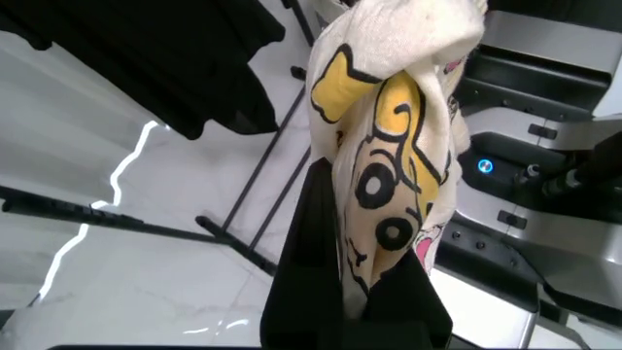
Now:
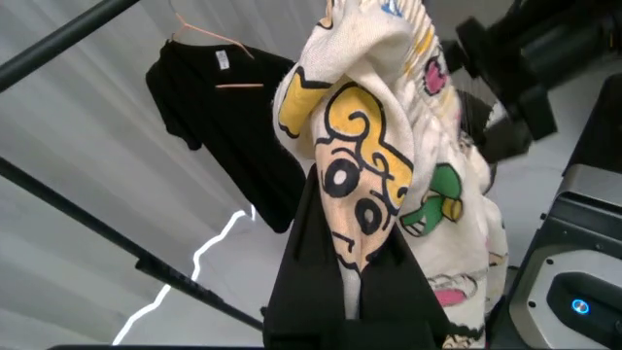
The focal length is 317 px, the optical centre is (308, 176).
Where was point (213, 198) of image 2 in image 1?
[112, 112]
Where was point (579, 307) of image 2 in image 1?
[484, 167]
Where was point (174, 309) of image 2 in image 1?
[103, 236]
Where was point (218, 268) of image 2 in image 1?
[140, 186]
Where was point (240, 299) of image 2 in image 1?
[171, 213]
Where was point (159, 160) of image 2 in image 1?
[18, 73]
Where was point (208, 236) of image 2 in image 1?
[121, 156]
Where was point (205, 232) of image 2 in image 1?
[116, 152]
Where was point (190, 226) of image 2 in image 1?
[94, 147]
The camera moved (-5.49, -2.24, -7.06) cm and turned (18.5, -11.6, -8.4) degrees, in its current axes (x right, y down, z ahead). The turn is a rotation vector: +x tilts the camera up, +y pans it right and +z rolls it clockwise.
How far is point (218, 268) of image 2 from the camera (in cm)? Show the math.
In image 1: (140, 186)
Lens distortion: small
Corrected for the turn = (140, 186) rotated by (-18.5, 11.6, 8.4) degrees = (202, 268)
Parallax in x = 202 - 218 = -16 px
Pixels from centre = 202 - 308 = -106 px
Depth = (focal length × move right - pixels from centre × move ahead) / parallax = (317 × (-5.49) - (-106) × (-7.06)) / (-16) = (-1740.33 - 748.36) / (-16) = -2488.69 / (-16) = 155.5 cm
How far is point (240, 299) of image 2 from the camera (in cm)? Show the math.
In image 1: (171, 213)
Lens distortion: small
Corrected for the turn = (171, 213) rotated by (-18.5, 11.6, 8.4) degrees = (223, 301)
Parallax in x = 223 - 240 = -17 px
Pixels from centre = 223 - 308 = -85 px
Depth = (focal length × move right - pixels from centre × move ahead) / parallax = (317 × (-5.49) - (-85) × (-7.06)) / (-17) = (-1740.33 - 600.1) / (-17) = -2340.43 / (-17) = 137.7 cm
